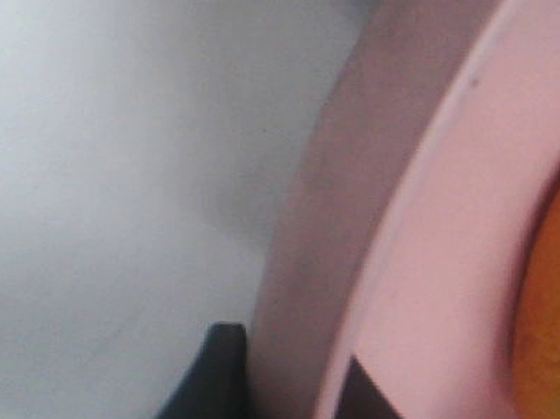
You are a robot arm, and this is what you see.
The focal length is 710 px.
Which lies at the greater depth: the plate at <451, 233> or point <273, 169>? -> I'd go with point <273, 169>.
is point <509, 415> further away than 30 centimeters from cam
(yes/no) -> no
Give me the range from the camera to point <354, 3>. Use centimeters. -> Depth: 25.5 centimeters.
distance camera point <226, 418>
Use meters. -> It's 0.087 meters away.
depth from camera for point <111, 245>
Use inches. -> Depth: 8.9 inches.
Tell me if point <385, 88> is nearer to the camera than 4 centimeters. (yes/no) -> no
